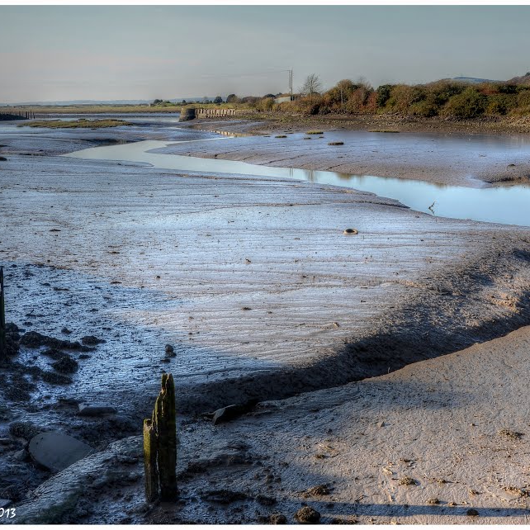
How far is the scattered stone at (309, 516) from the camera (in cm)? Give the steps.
Opposite edges: (294, 515), (321, 516)
Real size ≈ 15.2 cm
Apparent size = √((321 - 294)² + (516 - 515)²) = 27 px
Focal length ≈ 710 px
Distance = focal length · real size / apparent size = 710 · 15.2 / 27 = 399.7 cm
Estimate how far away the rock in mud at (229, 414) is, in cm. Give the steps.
Opposite edges: (212, 419), (246, 407)
Real size ≈ 26.8 cm
Apparent size = √((246 - 212)² + (419 - 407)²) = 36 px
Distance = focal length · real size / apparent size = 710 · 26.8 / 36 = 528.6 cm
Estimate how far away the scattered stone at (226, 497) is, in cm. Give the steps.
Opposite edges: (200, 496), (247, 496)
Real size ≈ 28.0 cm
Apparent size = 247 - 200 = 47 px
Distance = focal length · real size / apparent size = 710 · 28.0 / 47 = 423.0 cm
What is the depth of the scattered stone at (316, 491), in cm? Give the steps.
Opposite edges: (302, 493), (330, 489)
Real size ≈ 17.0 cm
Apparent size = √((330 - 302)² + (493 - 489)²) = 28 px
Distance = focal length · real size / apparent size = 710 · 17.0 / 28 = 431.1 cm
